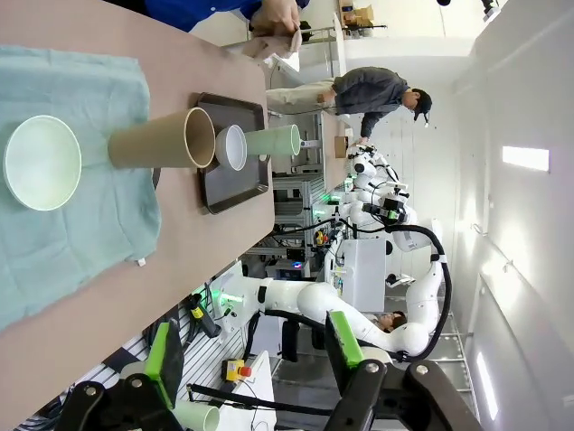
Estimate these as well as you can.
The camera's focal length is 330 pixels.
Q1. Is it the case that the spot at pixel x=418, y=67 lies farther from the camera than the spot at pixel x=114, y=195?
A1. yes

Q2. Which is farther away in this picture, the spot at pixel x=314, y=203 or the spot at pixel x=460, y=330?
A2. spot at pixel x=460, y=330

Q3. Next, the distance between the spot at pixel x=460, y=330 and the spot at pixel x=114, y=195. Use cm. Digits only.
A3. 531

Q4. How far does the camera sit from the spot at pixel x=407, y=388 (cm)? Digits only.
A4. 9

